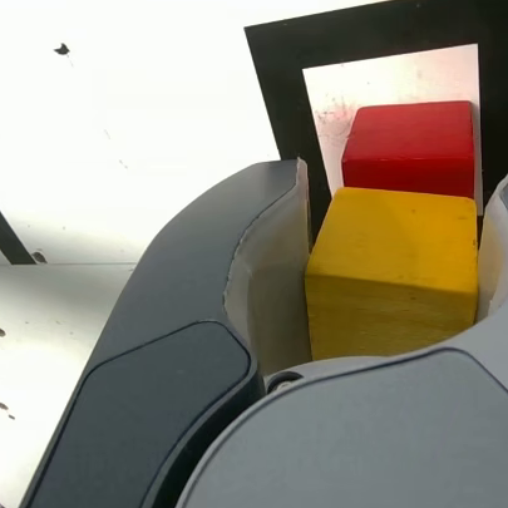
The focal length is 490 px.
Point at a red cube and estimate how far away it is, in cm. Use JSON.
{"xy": [409, 146], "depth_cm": 15.3}
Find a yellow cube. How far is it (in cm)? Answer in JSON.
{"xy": [393, 272], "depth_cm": 10.8}
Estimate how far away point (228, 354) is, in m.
0.070
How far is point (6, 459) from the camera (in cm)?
49.3
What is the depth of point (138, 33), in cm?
18.8
